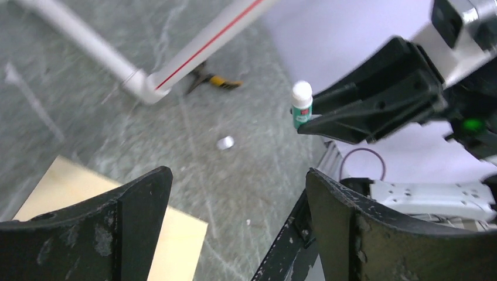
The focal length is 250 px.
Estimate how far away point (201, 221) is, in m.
0.389
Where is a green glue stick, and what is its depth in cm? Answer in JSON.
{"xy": [302, 90], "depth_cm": 21.9}
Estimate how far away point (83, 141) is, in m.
0.304
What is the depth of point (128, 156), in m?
0.338
